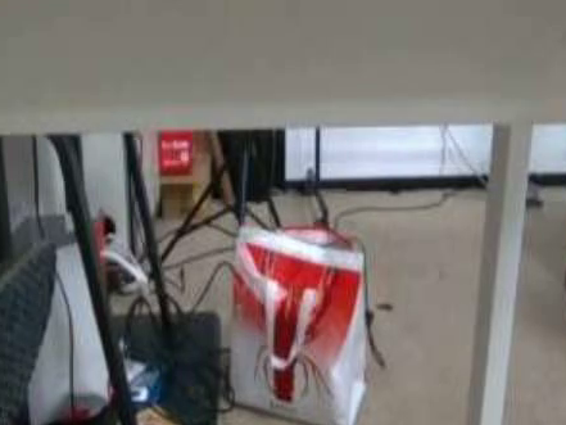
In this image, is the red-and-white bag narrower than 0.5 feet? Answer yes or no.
no

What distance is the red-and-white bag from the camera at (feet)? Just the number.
4.4

